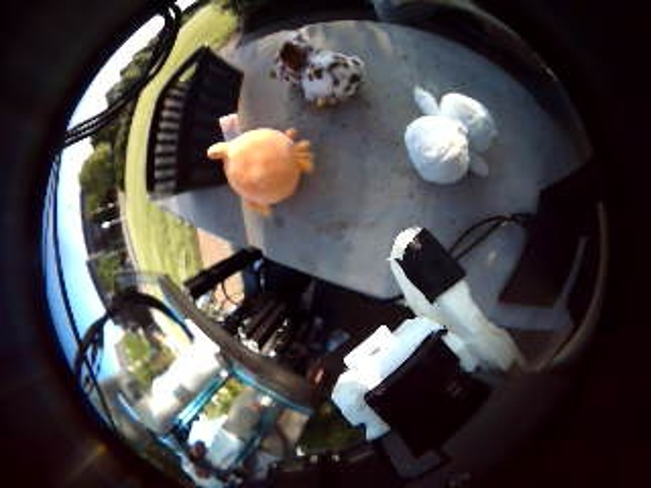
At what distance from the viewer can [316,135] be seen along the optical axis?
236 millimetres

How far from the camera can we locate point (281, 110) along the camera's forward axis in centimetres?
23.7

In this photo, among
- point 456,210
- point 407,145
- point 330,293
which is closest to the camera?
point 407,145

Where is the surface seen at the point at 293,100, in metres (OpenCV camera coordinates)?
(-0.058, -0.261, 0.224)

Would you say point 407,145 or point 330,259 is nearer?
point 407,145

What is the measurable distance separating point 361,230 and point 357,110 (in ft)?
0.674

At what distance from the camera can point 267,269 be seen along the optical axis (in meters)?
0.626

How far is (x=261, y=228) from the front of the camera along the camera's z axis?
0.347m

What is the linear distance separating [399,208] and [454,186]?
100 mm

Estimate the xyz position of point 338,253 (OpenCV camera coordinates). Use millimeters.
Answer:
(27, 26, 303)

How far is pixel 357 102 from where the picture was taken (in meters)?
0.197

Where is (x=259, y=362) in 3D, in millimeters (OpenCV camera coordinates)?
(-134, 253, 250)

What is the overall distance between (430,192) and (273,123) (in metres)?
0.310

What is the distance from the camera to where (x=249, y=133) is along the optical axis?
17.9 cm

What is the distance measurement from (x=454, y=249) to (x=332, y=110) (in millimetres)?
311

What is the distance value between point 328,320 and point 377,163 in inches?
24.89

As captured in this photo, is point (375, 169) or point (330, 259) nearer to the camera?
point (375, 169)

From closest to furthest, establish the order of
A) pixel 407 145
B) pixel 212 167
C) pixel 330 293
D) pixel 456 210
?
pixel 407 145, pixel 456 210, pixel 212 167, pixel 330 293

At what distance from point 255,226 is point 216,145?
8.19 inches

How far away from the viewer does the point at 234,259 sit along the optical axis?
0.486 meters

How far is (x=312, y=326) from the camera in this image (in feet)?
2.192

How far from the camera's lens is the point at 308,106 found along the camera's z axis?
0.727ft
